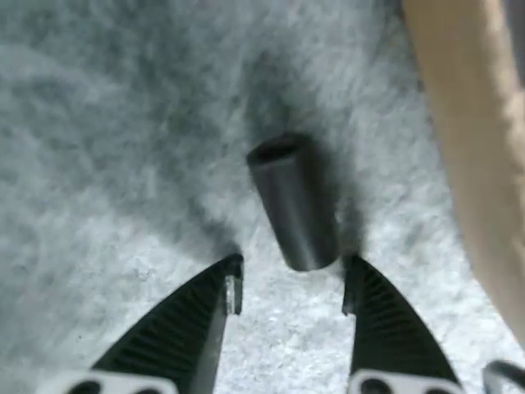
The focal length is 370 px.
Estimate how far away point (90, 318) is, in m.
0.133
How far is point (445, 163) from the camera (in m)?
0.100
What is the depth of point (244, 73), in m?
0.093
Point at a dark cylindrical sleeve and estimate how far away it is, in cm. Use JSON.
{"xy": [291, 201], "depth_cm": 9.2}
